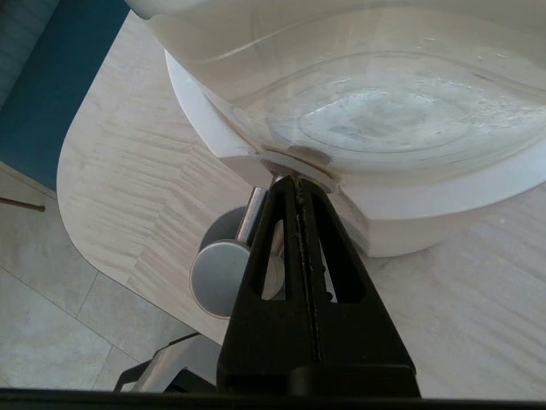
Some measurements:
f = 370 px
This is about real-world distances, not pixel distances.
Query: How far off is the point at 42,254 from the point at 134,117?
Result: 1222 mm
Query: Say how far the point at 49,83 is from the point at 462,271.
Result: 1016 mm
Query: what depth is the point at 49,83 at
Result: 912 mm
